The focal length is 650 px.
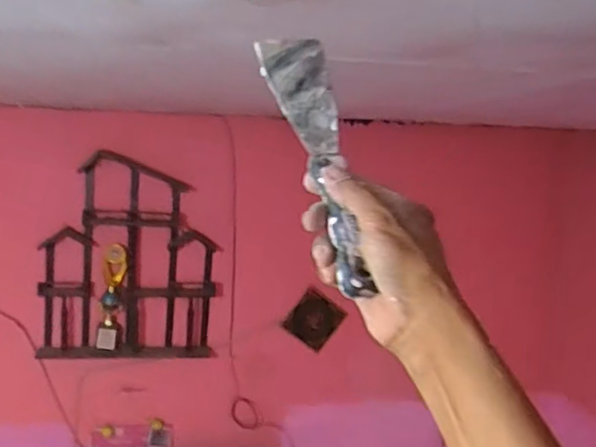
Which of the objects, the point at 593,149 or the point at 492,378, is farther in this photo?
the point at 593,149

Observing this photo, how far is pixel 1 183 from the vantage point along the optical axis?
2341 millimetres

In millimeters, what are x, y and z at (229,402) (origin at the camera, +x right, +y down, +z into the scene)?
(-270, 710, 2559)

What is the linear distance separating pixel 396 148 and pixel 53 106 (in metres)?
1.271

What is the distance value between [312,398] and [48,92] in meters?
1.563

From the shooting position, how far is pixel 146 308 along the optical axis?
2.470 metres

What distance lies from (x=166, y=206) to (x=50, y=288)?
525mm

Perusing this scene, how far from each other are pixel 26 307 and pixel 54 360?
22.6 cm

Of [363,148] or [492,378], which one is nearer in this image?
[492,378]

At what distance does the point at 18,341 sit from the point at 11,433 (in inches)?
16.02

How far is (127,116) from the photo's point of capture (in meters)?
2.372

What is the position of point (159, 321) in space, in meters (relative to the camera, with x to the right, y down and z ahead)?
(-0.533, 0.378, 2.491)

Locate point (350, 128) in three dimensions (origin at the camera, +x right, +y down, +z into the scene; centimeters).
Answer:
(20.6, -37.1, 253.6)

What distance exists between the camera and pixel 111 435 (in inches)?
97.46

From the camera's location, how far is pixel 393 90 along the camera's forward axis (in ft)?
7.892

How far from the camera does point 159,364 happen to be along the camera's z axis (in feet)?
8.219

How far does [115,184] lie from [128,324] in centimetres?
53.3

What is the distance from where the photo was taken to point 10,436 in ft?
8.336

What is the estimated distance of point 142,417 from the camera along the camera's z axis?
98.38 inches

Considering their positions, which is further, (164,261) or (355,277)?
(164,261)

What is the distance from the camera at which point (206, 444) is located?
8.336ft

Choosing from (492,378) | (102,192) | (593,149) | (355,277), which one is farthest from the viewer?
(102,192)

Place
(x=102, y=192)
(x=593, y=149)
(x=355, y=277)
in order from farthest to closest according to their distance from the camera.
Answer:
1. (x=102, y=192)
2. (x=593, y=149)
3. (x=355, y=277)
